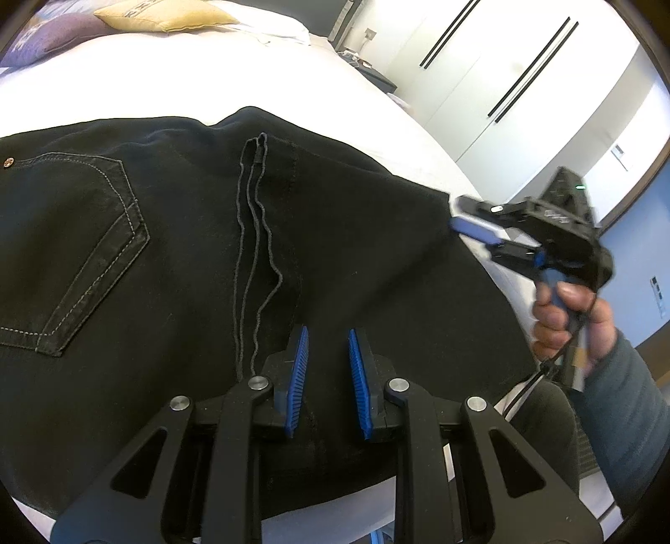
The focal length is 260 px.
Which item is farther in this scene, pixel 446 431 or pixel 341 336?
pixel 341 336

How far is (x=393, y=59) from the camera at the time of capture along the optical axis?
142.2cm

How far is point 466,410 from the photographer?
0.061 metres

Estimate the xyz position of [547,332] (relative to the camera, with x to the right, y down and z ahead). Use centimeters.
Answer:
(19.9, 5.3, 16.8)

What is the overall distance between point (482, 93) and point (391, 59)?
848 millimetres

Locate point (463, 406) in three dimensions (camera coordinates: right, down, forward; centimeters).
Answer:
(4.1, 4.0, 6.4)

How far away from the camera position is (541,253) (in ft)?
0.570

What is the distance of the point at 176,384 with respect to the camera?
0.295 ft

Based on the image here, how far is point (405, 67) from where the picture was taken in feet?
4.491

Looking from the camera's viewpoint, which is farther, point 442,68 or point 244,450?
point 442,68

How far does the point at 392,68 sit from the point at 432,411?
2.168m

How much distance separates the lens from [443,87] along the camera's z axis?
47.33 inches

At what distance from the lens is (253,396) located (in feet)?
0.225

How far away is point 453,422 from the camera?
0.204 ft

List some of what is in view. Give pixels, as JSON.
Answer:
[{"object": "grey sleeve", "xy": [624, 402]}, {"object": "stitched pocket", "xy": [72, 246]}, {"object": "black pants", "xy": [176, 268]}, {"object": "bed", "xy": [208, 75]}]

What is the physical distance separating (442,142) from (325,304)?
5.316 ft

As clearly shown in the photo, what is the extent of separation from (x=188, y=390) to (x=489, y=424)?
0.369 feet

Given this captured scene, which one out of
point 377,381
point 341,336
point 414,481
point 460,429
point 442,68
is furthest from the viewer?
point 442,68
